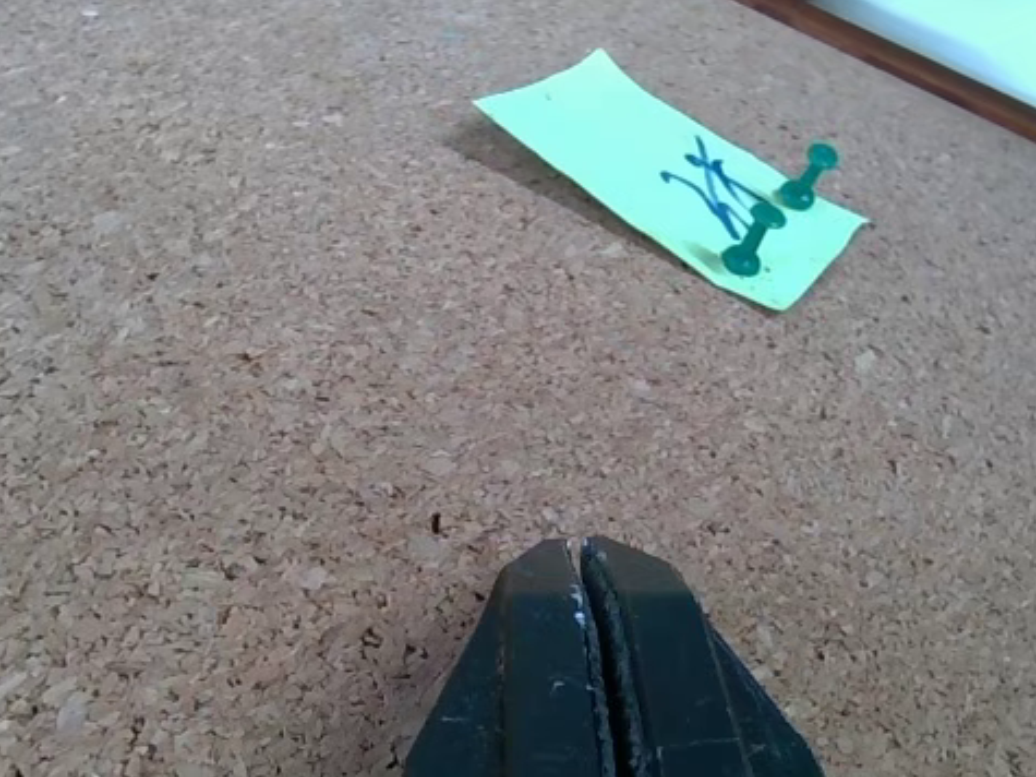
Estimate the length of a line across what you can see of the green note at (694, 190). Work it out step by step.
Actual size ~ 7.3 cm
Edges: (531, 85), (822, 272)
Size in pixels = sqrt((822 - 531)**2 + (272 - 85)**2) = 346 px
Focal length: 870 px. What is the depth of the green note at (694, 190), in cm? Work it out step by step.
Depth = focal length * actual size / size in pixels = 870 * 7.3 / 346 = 18.4 cm
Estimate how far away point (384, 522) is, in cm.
10.9
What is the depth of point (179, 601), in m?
0.097
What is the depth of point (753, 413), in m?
0.138
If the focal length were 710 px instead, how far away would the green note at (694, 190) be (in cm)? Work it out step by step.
Depth = focal length * actual size / size in pixels = 710 * 7.3 / 346 = 15.0 cm
